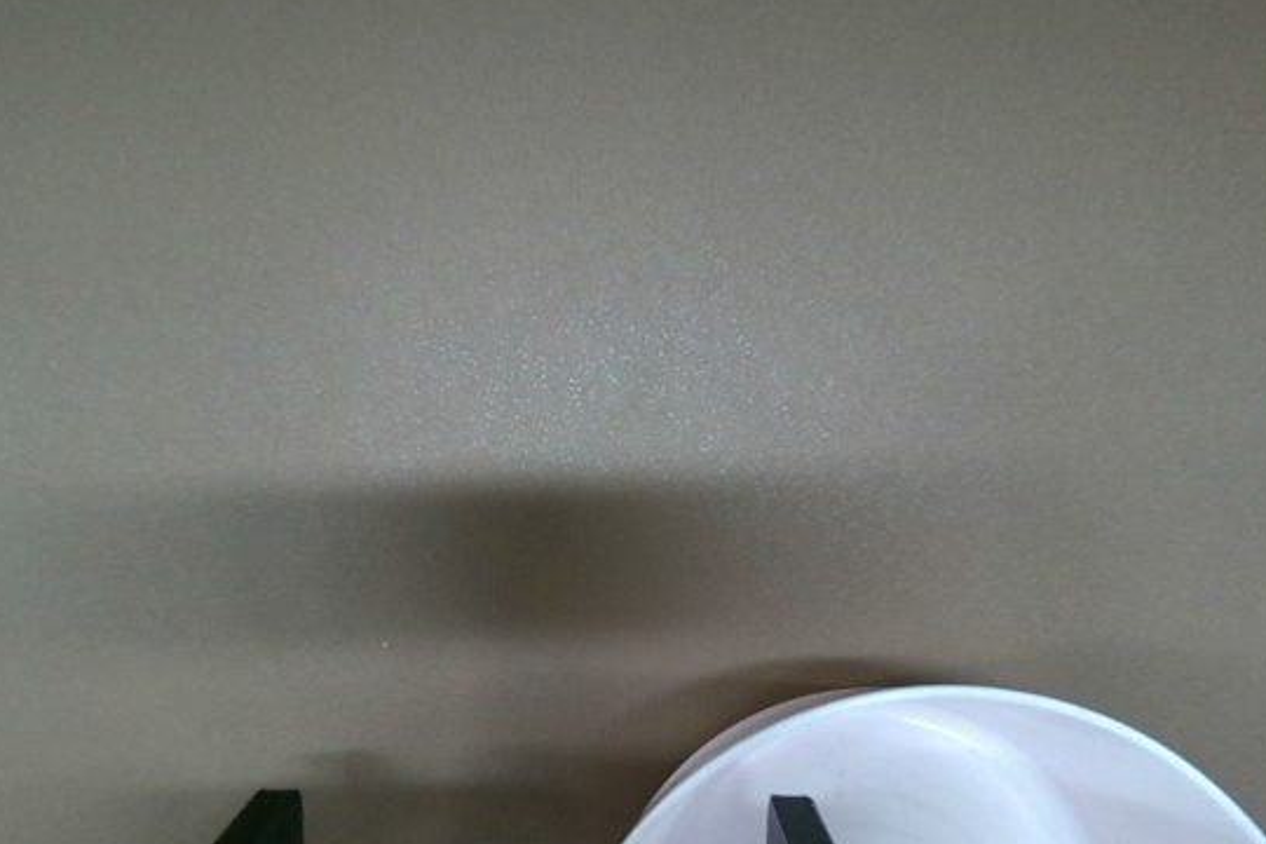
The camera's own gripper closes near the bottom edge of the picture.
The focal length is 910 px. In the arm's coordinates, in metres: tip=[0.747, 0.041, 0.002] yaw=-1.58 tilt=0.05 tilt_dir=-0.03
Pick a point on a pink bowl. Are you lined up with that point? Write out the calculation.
Pink bowl: at (1006, 824)
Spot straight below the gripper: (541, 791)
Offset right in the image ≈ 0.092 m
Offset up in the image ≈ -0.007 m
Image right, in the arm's axes = (cos(yaw), sin(yaw)) = (cos(-1.58), sin(-1.58)) = (-0.009, -1.000)
Image up, in the arm's axes = (-sin(yaw), cos(yaw)) = (1.000, -0.009)
Move = offset right × image right + offset up × image up = 0.092 × (-0.009, -1.000) + (-0.007) × (1.000, -0.009) = (-0.008, -0.092) m
Target = tip + move = (0.747, 0.041) + (-0.008, -0.092) = (0.739, -0.051) m
Distance to move = √((-0.008)² + (-0.092)²) = 0.092 m
Lined up (within 0.02 m)? 0.092 ≥ 0.02, so no
